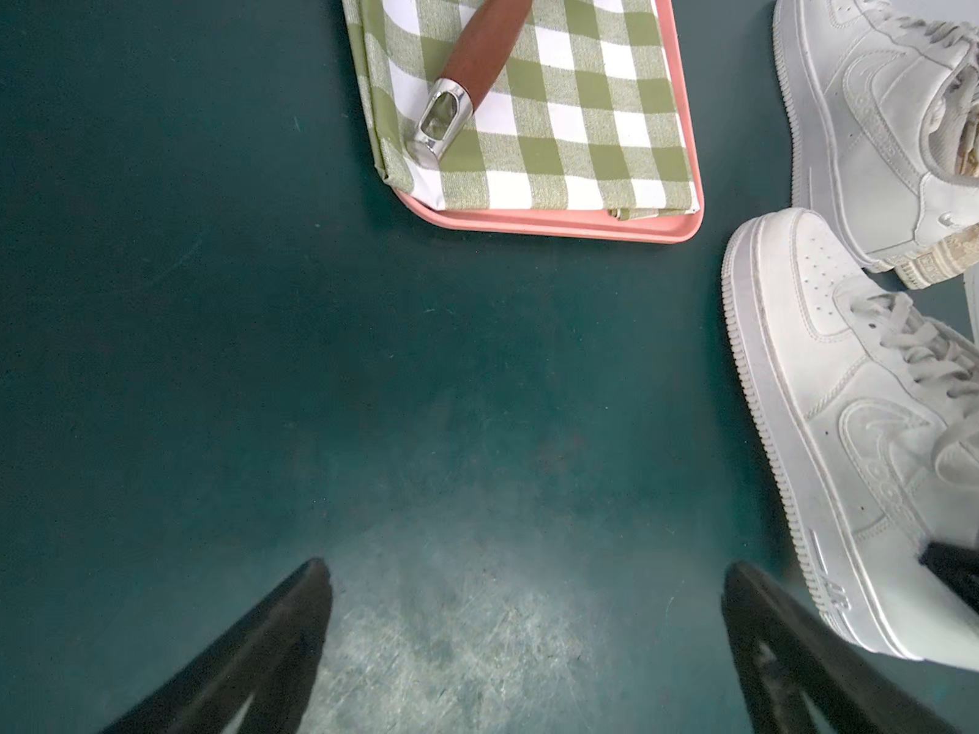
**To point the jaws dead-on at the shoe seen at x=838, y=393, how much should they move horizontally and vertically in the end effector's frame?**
right: 19.2 centimeters / down: 4.6 centimeters

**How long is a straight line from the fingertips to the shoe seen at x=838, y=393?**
approximately 25.3 centimeters

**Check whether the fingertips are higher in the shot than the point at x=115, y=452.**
no

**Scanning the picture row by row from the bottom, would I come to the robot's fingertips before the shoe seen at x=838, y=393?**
yes

